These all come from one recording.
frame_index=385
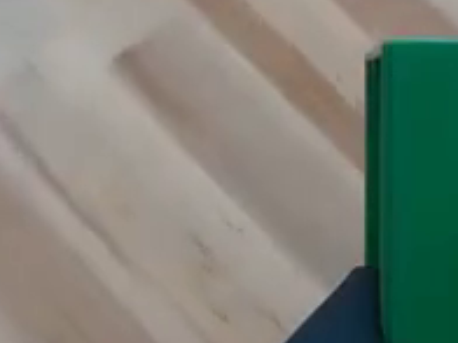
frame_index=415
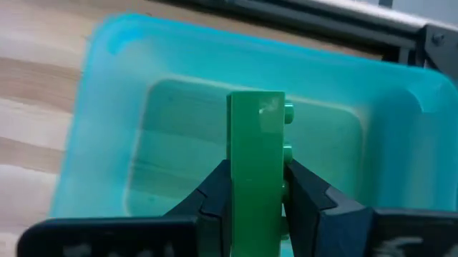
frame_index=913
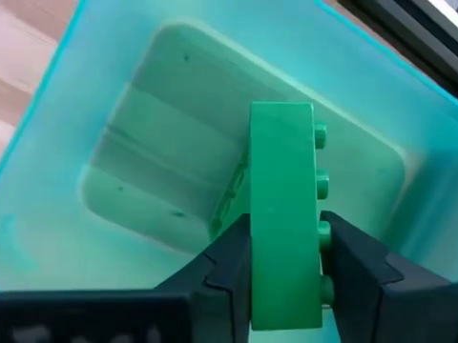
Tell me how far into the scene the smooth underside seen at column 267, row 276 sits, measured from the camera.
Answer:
8.3cm
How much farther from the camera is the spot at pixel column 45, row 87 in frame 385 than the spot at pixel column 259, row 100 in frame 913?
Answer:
15.7cm
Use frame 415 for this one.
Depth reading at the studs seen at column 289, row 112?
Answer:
8.9cm
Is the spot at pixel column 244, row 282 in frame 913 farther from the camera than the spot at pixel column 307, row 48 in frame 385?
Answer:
no
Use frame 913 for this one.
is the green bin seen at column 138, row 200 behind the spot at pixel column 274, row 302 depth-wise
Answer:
yes
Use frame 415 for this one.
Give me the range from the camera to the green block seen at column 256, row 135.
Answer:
8.4cm
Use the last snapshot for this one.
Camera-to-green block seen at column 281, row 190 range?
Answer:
8.8cm
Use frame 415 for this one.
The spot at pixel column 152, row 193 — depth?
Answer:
16.6cm
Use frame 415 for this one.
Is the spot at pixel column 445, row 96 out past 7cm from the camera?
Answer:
yes
